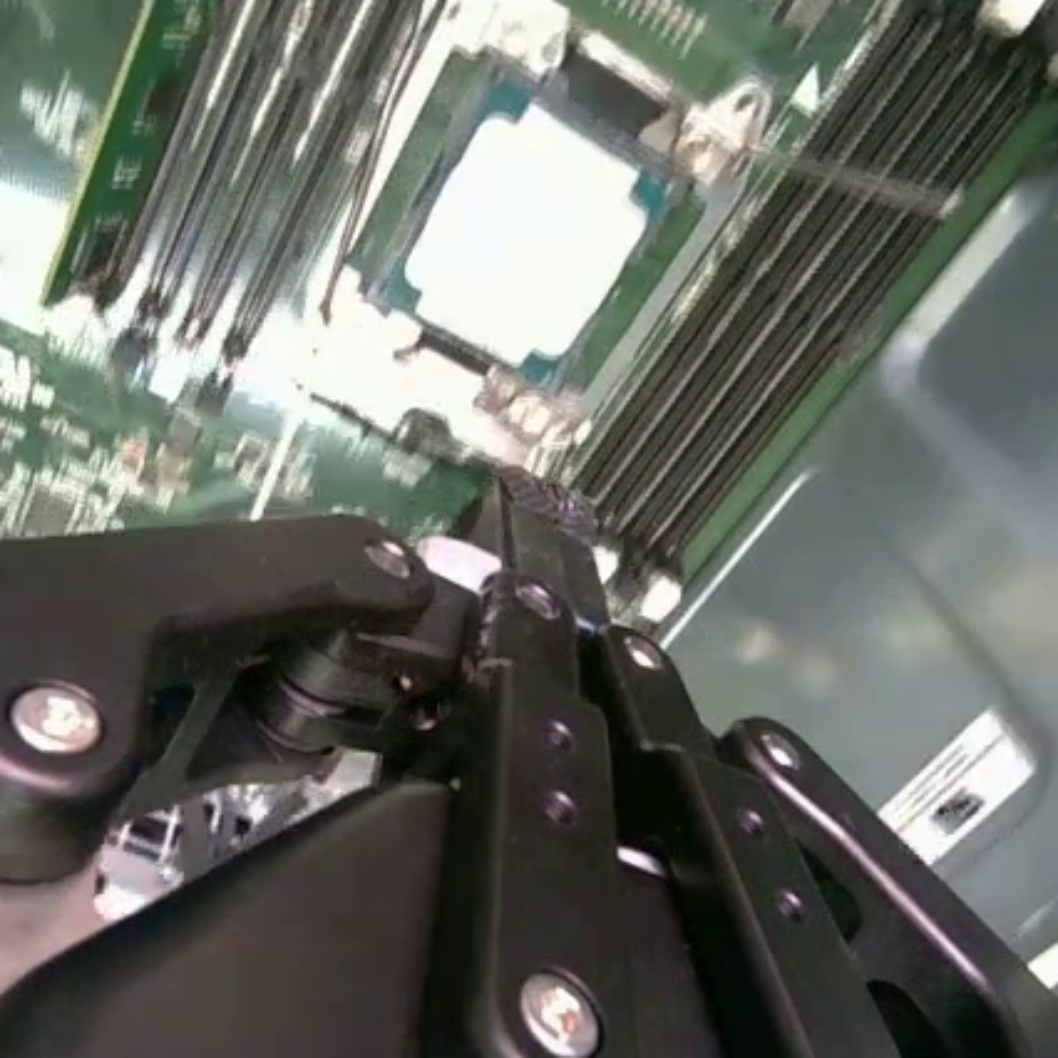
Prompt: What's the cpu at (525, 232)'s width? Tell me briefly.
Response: The real width of the cpu at (525, 232) is roughly 4.3 centimeters.

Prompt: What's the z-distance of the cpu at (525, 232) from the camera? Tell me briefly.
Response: The range from the camera to the cpu at (525, 232) is 21.6 centimeters.

